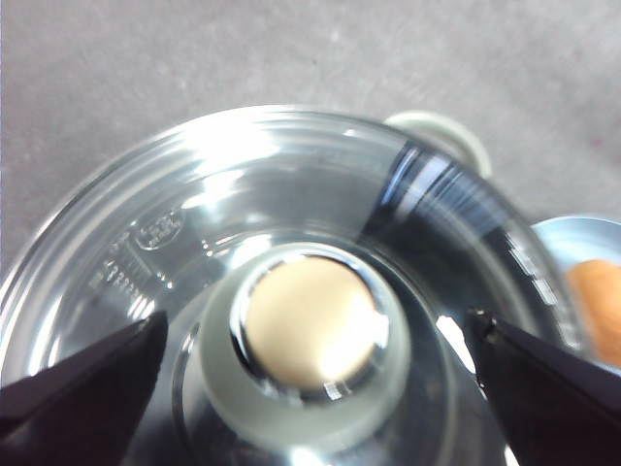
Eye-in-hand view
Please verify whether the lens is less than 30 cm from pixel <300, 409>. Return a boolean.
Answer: True
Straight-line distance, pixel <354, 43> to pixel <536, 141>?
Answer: 19.5 cm.
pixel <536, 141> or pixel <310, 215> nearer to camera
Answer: Pixel <310, 215>.
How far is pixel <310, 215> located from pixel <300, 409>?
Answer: 13.3 cm.
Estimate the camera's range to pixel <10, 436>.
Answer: 7.3 cm.
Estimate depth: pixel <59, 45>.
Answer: 40.2 cm.
